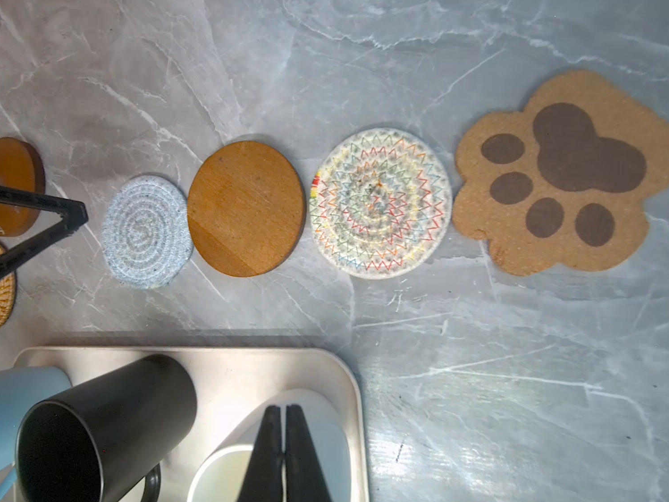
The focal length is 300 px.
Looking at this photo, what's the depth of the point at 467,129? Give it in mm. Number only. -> 233
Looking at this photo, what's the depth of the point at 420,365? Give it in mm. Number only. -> 234
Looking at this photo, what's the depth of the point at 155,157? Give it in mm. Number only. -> 274
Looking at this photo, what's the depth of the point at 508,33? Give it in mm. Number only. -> 231
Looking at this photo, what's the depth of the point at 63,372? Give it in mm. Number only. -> 282
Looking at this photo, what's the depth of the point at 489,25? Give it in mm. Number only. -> 233
